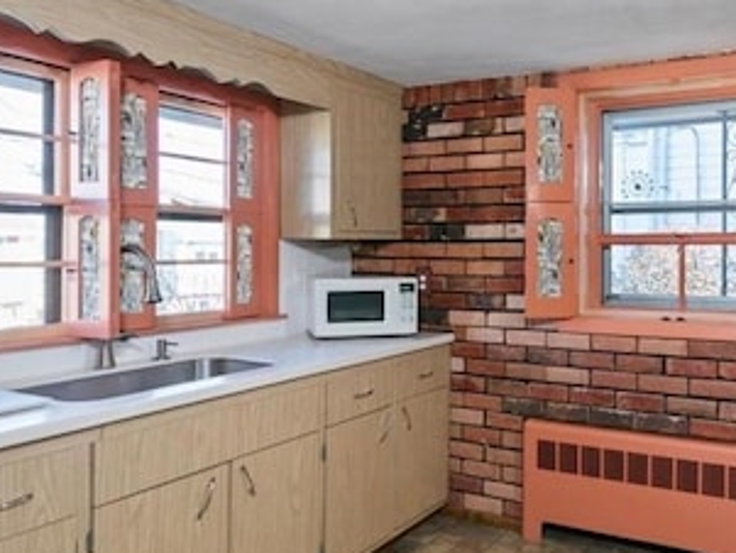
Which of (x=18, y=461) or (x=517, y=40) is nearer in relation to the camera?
(x=18, y=461)

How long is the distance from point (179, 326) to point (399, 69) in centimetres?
156

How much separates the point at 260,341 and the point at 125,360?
688 mm

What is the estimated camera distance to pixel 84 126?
2.79 meters

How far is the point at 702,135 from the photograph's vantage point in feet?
10.2

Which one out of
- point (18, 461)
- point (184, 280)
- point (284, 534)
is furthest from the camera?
point (184, 280)

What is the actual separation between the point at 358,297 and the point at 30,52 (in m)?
1.63

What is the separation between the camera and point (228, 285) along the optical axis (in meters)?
3.49

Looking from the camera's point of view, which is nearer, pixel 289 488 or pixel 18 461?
pixel 18 461

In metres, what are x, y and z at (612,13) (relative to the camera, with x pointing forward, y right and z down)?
(2.49, 0.90, -0.98)

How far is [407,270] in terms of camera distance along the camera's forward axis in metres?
3.91

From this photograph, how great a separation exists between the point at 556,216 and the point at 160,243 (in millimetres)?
1753

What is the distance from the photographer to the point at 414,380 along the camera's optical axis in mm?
3463

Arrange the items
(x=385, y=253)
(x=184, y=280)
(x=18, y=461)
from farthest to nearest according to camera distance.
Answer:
(x=385, y=253) → (x=184, y=280) → (x=18, y=461)

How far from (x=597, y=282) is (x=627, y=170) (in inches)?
22.8

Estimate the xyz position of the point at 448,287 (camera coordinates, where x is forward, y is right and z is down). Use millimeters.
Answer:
(3763, 443, 55)

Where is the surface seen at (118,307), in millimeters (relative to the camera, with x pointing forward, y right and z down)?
(2820, -864, 104)

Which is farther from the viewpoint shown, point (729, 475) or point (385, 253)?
point (385, 253)

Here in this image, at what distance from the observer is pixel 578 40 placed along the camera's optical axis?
2.85m

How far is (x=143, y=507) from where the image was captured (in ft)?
7.49

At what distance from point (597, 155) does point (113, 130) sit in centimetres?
211

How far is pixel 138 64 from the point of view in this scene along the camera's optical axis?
9.62 ft

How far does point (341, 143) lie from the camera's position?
3.48 m
